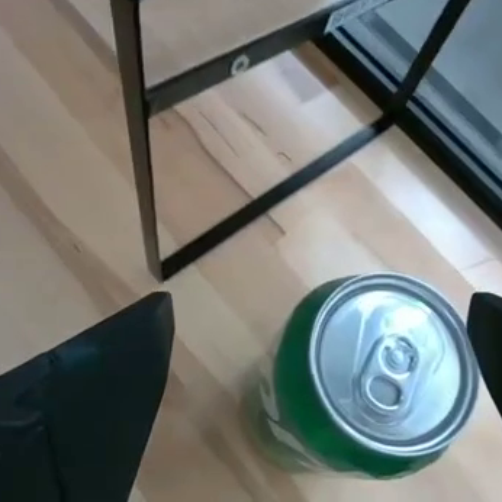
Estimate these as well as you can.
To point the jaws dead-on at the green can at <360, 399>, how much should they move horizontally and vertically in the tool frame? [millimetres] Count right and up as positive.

10, -33

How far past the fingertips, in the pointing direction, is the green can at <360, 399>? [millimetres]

11

